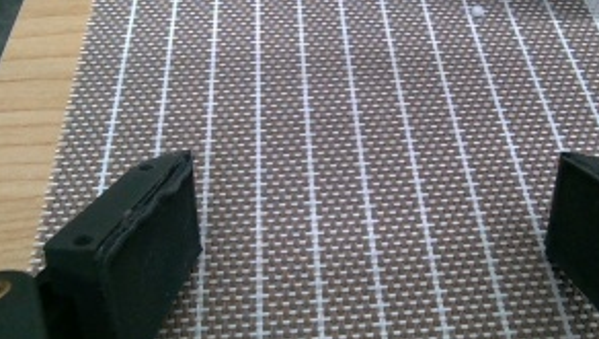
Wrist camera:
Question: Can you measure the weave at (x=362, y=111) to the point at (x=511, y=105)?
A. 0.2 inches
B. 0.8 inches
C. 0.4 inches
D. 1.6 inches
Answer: D.

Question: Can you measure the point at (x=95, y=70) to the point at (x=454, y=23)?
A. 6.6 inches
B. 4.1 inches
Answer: B.

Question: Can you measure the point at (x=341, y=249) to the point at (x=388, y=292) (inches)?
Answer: 0.5 inches

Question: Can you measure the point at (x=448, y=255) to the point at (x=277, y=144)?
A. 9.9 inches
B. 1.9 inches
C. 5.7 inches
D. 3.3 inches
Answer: B.

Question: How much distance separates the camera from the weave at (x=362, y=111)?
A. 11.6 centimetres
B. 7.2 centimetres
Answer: A.

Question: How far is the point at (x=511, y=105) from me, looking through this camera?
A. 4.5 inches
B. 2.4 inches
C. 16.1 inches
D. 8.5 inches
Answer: A.

